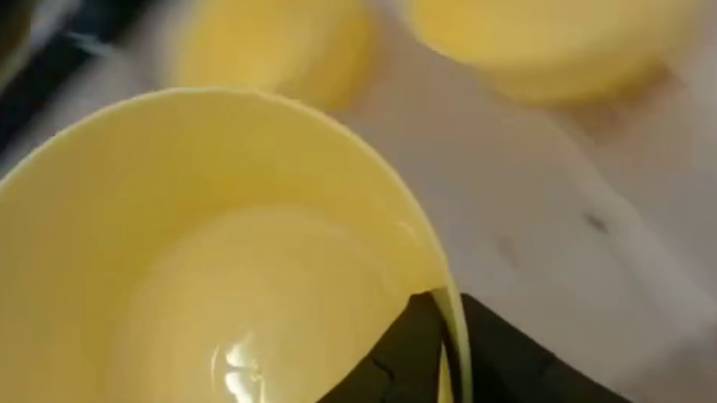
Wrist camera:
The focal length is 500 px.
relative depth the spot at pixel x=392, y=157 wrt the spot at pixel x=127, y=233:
10.1 centimeters
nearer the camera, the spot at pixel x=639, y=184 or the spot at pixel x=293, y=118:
the spot at pixel x=293, y=118
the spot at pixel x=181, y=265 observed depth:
14.5 centimeters
